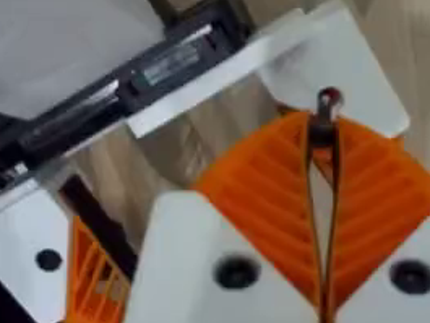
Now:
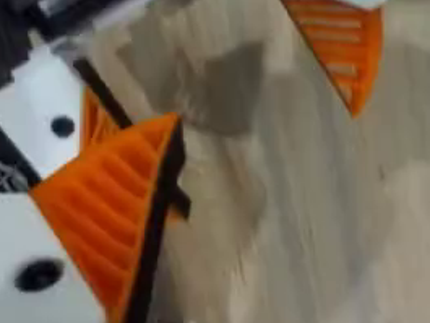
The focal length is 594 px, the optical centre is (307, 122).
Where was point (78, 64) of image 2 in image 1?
[67, 186]
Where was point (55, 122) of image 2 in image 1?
[41, 256]
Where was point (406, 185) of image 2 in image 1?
hidden
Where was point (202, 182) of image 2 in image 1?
hidden
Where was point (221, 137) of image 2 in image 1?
hidden
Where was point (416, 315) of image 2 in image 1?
out of view
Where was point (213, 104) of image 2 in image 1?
hidden
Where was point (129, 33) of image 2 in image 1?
hidden
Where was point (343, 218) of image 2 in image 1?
hidden
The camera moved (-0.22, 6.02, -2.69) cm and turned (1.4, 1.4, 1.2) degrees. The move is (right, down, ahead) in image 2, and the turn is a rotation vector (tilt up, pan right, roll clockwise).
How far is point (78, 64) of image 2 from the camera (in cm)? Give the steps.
In image 1: (67, 186)
Lens distortion: small
With the camera's turn undone = (67, 186) rotated by (-1.4, -1.4, -1.2) degrees = (51, 207)
Disparity in y = 207 - 64 = 143 px
Pixels from centre = 207 - 122 = 85 px
Depth = (focal length * move down - pixels from centre * move ahead) / disparity = (594 * 6.02 - 85 * (-2.69)) / 143 = (3575.88 - (-228.65)) / 143 = 3804.53 / 143 = 26.6 cm
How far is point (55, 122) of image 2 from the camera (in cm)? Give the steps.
In image 1: (41, 256)
Lens distortion: small
With the camera's turn undone = (41, 256) rotated by (-1.4, -1.4, -1.2) degrees = (25, 279)
Disparity in y = 279 - 122 = 157 px
Pixels from centre = 279 - 122 = 157 px
Depth = (focal length * move down - pixels from centre * move ahead) / disparity = (594 * 6.02 - 157 * (-2.69)) / 157 = (3575.88 - (-422.33)) / 157 = 3998.21 / 157 = 25.5 cm
